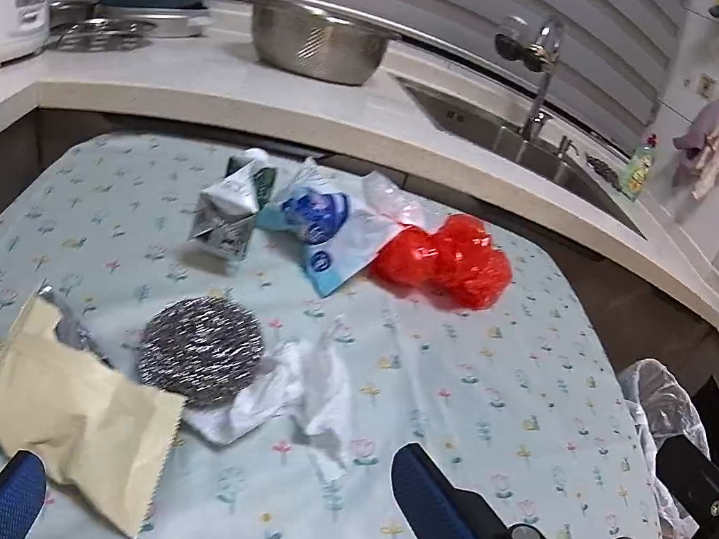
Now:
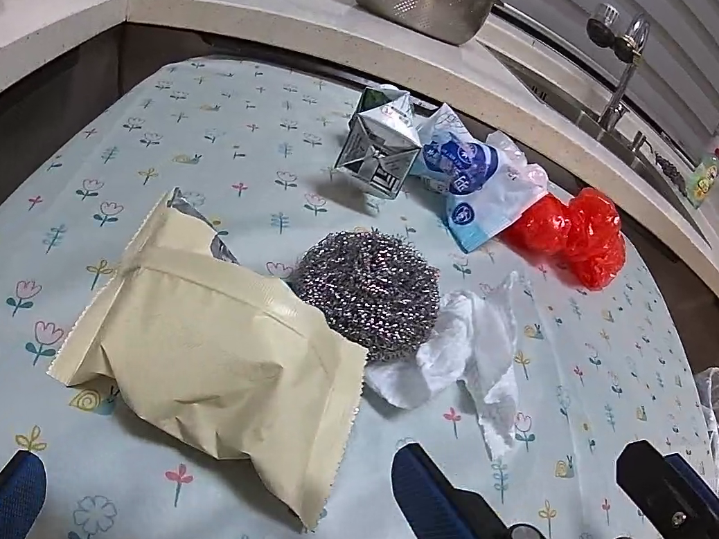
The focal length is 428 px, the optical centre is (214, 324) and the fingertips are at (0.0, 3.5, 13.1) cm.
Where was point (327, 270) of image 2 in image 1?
[157, 335]
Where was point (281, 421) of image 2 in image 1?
[92, 456]
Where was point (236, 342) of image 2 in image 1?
[58, 400]
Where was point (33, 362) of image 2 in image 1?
out of view
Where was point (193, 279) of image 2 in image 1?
[36, 356]
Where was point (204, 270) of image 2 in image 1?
[44, 349]
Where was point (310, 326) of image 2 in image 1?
[112, 386]
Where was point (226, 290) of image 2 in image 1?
[54, 363]
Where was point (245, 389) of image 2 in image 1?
[67, 434]
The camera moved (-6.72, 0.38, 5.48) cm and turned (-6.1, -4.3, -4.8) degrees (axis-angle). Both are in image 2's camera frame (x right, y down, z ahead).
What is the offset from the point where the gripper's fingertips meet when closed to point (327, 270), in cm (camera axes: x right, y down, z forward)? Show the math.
In image 1: (157, 335)
Lens distortion: small
Without the rotation = (157, 335) rotated by (6.1, 4.3, 4.8) degrees = (190, 286)
Disparity in x = 190 - 327 = -137 px
Pixels from centre = 190 - 214 = -24 px
Depth = (focal length * move right - pixels from centre * move ahead) / disparity = (428 * (-6.72) - (-24) * 5.48) / (-137) = (-2876.16 - (-131.52)) / (-137) = -2744.64 / (-137) = 20.0 cm
Right of the camera = (x - centre x) * depth / focal length = (327 - 214) * 20.0 / 428 = 5.3 cm
Down from the camera = (y - centre y) * depth / focal length = (270 - 324) * 20.0 / 428 = -2.5 cm
Offset = (right, down, depth) - fingertips = (5.3, -2.5, 20.0) - (0.0, 3.5, 13.1) = (5.3, -6.0, 6.9) cm
Between the fingers? no
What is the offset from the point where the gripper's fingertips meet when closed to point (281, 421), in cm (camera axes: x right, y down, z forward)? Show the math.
In image 1: (92, 456)
Lens distortion: too large to triangulate
Depth: about 13.7 cm
Right of the camera = (x - centre x) * depth / focal length = (281 - 214) * 13.7 / 428 = 2.1 cm
Down from the camera = (y - centre y) * depth / focal length = (421 - 324) * 13.7 / 428 = 3.1 cm
Offset = (right, down, depth) - fingertips = (2.1, 3.1, 13.7) - (0.0, 3.5, 13.1) = (2.1, -0.4, 0.6) cm
Between the fingers? maybe
